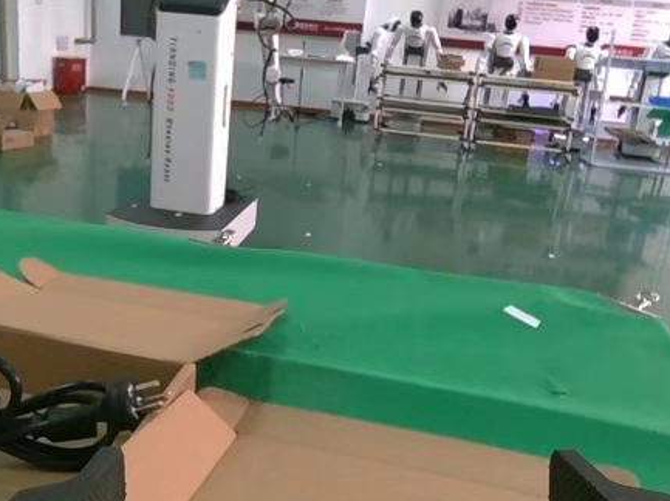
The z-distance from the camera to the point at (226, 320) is 0.59 m.
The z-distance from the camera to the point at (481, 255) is 3.28 m.
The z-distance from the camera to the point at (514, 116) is 5.79 m.
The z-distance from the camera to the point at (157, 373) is 0.44 m.
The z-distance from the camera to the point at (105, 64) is 6.75 m.
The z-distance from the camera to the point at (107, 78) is 6.80 m.
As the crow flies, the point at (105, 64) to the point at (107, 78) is 0.16 m.
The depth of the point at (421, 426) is 0.49 m.
